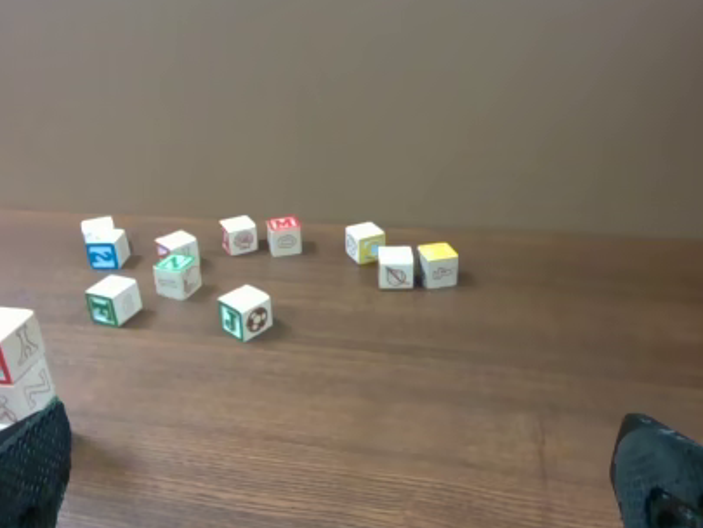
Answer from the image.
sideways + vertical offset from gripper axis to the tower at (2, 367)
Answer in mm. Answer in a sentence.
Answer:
It's 185 mm to the left and 121 mm down.
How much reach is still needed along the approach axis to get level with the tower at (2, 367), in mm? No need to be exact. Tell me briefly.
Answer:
The tower at (2, 367): 172 mm.
